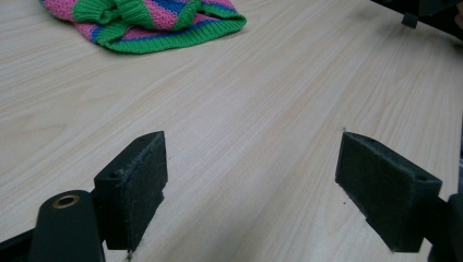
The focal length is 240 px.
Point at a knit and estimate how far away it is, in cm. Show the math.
Location: (135, 26)
Endpoints: (75, 26), (242, 26)
Apparent size = 242 - 75 = 167 px
Real size ≈ 15.8 cm
Depth = focal length * real size / apparent size = 240 * 15.8 / 167 = 22.7 cm
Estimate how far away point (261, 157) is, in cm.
16.5
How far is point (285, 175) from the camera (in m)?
0.16
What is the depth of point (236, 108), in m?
0.19
